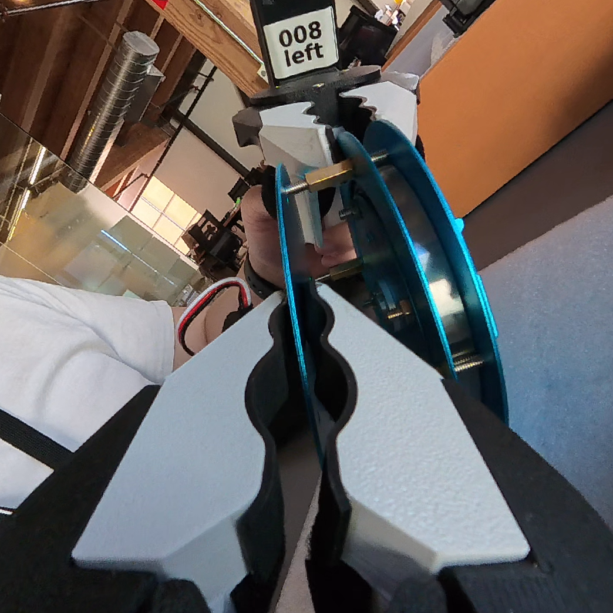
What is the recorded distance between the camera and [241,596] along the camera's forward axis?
0.717 ft

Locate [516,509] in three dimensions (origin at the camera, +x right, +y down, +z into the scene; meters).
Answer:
(0.031, 0.030, 0.069)

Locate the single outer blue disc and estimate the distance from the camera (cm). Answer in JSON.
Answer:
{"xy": [297, 324], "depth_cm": 12.2}

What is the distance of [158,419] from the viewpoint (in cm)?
8.6

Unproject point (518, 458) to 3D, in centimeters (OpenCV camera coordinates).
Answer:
(3.5, 2.6, 7.7)

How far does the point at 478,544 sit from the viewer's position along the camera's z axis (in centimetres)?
6.4

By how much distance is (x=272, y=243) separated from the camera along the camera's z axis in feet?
0.977

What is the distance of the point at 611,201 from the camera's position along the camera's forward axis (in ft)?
0.680

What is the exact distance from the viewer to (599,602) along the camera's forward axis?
0.057 m

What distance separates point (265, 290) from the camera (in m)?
0.357

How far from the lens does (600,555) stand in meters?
0.062

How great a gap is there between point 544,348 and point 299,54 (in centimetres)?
21.3
